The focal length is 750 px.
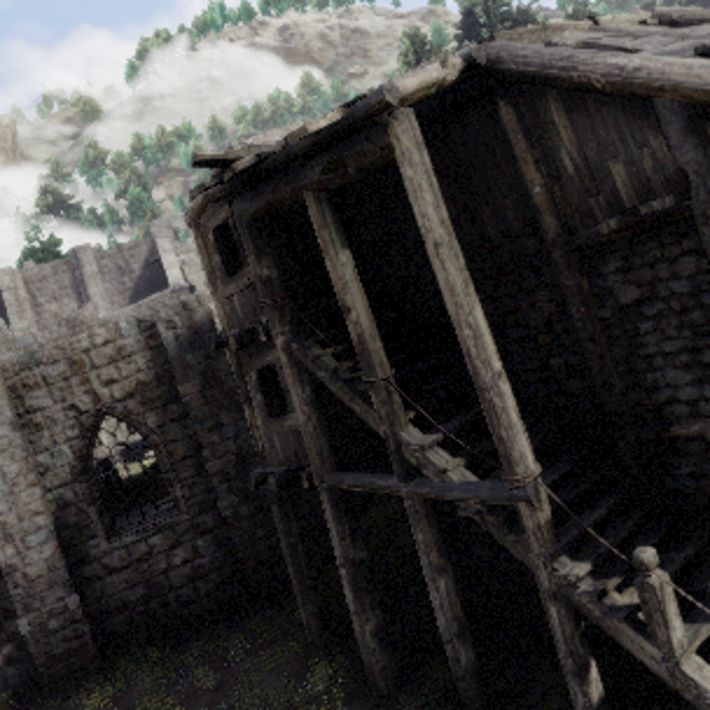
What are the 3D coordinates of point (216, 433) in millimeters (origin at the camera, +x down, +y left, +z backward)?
(1762, 3380, -19029)

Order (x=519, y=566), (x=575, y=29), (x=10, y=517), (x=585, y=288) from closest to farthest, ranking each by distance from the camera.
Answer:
1. (x=585, y=288)
2. (x=575, y=29)
3. (x=519, y=566)
4. (x=10, y=517)

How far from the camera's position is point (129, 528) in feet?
63.4

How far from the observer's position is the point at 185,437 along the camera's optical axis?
19.3m

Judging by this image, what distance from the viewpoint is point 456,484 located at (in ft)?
35.8

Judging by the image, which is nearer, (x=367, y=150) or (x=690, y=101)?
(x=690, y=101)

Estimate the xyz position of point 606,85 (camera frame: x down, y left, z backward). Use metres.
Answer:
(-3.55, -3.29, -9.22)

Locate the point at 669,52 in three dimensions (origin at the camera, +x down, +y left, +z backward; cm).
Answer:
(-426, -442, -981)

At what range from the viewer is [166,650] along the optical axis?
60.4 feet

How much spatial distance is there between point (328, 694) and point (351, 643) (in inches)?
53.2

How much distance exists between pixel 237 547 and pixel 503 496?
1071 centimetres

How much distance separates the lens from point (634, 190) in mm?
9635

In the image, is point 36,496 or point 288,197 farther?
point 36,496

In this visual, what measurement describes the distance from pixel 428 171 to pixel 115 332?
11.6 m

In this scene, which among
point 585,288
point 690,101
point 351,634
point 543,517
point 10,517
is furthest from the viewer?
point 10,517

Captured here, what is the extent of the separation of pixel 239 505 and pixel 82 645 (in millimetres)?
4596

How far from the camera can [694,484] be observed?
10454 millimetres

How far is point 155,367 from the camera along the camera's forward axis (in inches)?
748

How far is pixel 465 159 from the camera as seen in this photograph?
11.6m

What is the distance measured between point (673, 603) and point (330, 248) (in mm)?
6530

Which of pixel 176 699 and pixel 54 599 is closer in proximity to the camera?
pixel 176 699

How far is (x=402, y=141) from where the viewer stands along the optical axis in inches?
376

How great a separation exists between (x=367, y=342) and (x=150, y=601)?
36.4 feet
